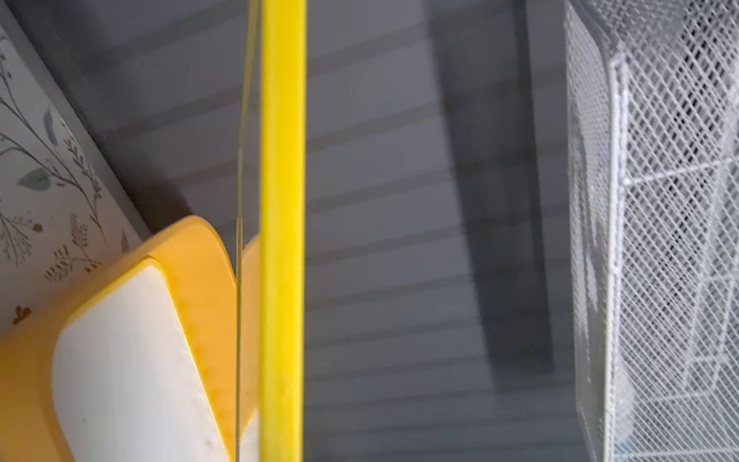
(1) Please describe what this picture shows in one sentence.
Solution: The picture shows a bright yellow bar in front of a grey striped surface, with an orange and white object and a leaf-patterned surface on the left and a pale wire mesh container on the right.
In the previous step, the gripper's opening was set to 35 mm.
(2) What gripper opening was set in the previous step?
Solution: The gripper opening was set to 35 mm.
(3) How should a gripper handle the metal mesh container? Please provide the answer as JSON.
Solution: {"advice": "Grip a firm edge of the frame gently and avoid pressing on the mesh, which could bend."}
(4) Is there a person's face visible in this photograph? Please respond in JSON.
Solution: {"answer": "no"}
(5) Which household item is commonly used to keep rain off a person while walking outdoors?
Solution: An umbrella
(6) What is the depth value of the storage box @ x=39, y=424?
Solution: 9.6 inches.
